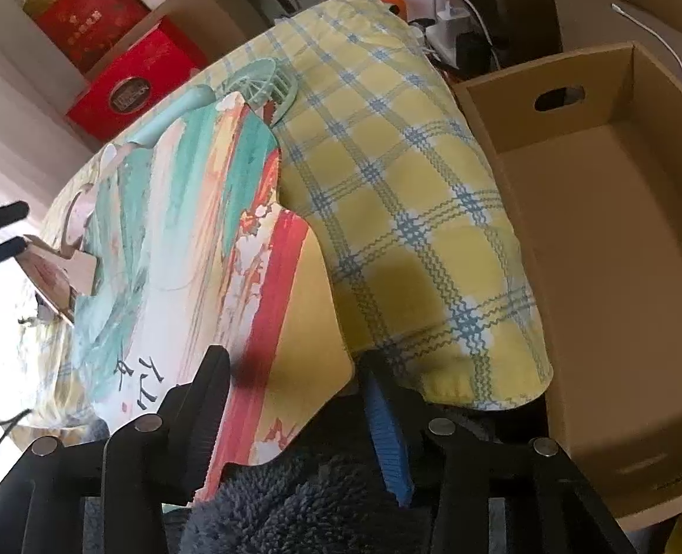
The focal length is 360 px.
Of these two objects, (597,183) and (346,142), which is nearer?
(346,142)

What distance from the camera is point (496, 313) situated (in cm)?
12.3

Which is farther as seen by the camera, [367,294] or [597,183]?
[597,183]

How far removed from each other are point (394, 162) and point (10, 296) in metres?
0.76

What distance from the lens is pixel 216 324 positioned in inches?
4.79

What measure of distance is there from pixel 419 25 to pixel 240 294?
2.110ft

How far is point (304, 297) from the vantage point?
0.374ft

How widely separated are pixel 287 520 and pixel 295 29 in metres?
0.40

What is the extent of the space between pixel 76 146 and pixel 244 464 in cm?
75.5

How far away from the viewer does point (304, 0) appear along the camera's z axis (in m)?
0.86

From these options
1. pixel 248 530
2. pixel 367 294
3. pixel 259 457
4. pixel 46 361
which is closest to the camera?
pixel 248 530

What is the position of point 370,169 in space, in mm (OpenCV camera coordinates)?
(16, -54, 177)

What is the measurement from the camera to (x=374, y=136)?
187 mm

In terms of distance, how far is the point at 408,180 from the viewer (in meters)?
0.16

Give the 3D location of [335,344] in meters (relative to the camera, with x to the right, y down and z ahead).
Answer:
(-0.002, 0.021, 0.113)

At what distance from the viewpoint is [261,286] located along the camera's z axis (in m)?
0.12

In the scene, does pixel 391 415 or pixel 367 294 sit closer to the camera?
pixel 391 415

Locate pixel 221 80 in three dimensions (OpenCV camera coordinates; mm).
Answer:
(-121, -209, 327)

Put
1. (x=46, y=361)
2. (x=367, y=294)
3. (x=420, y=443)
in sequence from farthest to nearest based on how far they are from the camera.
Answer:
(x=46, y=361), (x=367, y=294), (x=420, y=443)

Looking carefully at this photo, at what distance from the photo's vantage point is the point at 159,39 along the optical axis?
517 mm

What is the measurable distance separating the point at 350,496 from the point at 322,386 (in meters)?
0.04

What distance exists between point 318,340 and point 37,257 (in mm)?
296

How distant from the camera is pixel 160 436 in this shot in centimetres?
6.6
